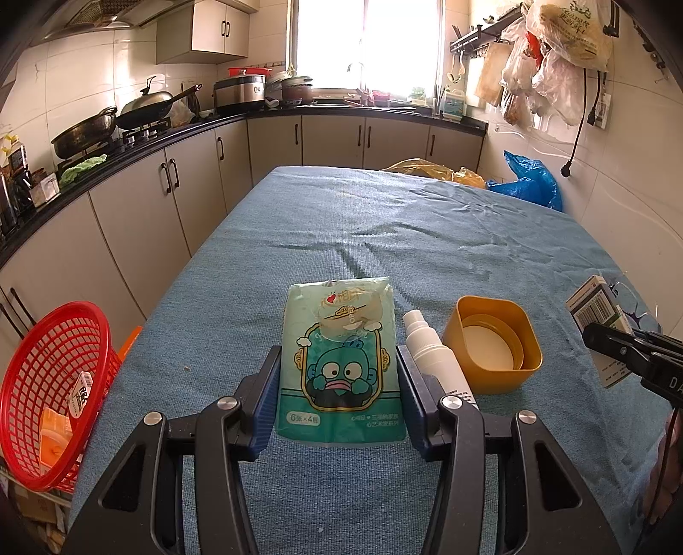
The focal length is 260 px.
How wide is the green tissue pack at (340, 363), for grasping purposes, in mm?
About 46 millimeters across.
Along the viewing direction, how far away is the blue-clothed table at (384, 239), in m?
It's about 0.277 meters away.
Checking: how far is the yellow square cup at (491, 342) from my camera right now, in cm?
16.6 centimeters from the camera.
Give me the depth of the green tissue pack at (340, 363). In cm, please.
10.1 centimeters or so.
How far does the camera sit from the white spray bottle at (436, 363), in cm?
About 13.5 centimeters.
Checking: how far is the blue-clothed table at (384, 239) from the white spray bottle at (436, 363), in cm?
approx 16.9 centimeters
